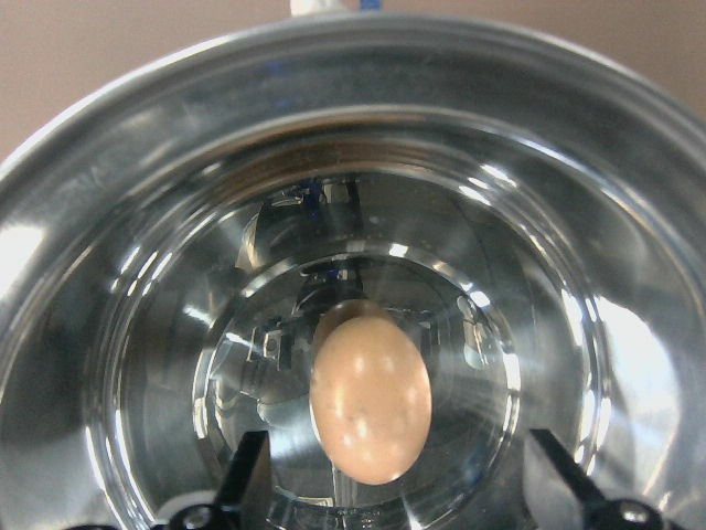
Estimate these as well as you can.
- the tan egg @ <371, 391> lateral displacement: Left 0.008m.
